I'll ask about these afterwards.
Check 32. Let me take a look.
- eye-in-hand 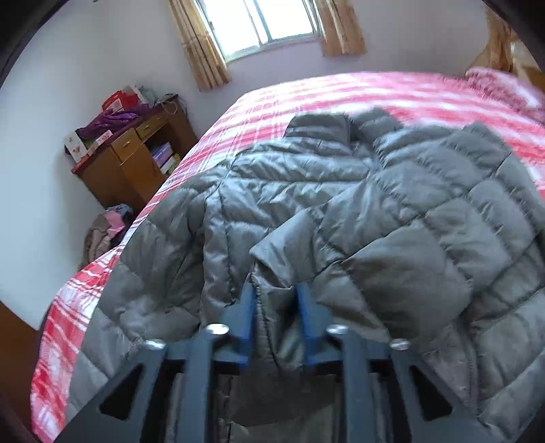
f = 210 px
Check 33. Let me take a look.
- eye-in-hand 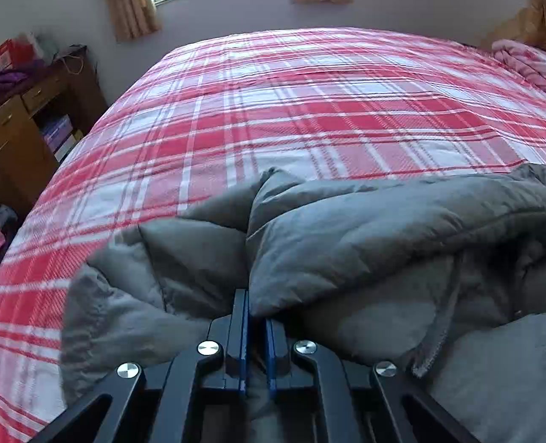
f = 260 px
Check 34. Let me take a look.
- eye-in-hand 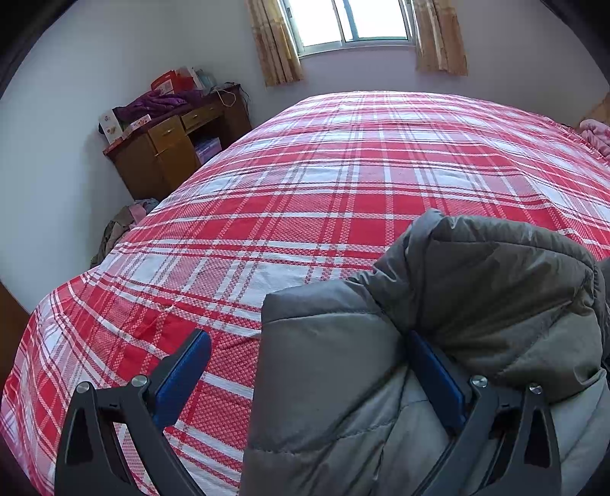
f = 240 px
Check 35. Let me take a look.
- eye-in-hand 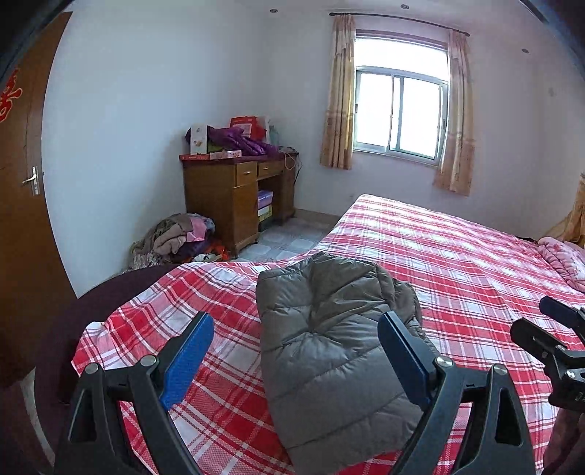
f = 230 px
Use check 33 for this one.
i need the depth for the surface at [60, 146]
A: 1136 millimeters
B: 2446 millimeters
A
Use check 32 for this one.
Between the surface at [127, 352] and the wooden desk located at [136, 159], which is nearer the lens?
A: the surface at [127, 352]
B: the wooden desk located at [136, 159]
A
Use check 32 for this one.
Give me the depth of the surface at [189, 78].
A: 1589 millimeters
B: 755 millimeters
A
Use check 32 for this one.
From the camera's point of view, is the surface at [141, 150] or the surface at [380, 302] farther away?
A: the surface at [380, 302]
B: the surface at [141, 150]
B
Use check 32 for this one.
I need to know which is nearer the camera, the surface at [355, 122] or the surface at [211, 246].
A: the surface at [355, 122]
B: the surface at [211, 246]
B
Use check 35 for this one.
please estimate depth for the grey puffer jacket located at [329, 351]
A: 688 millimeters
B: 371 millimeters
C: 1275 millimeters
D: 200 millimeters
D
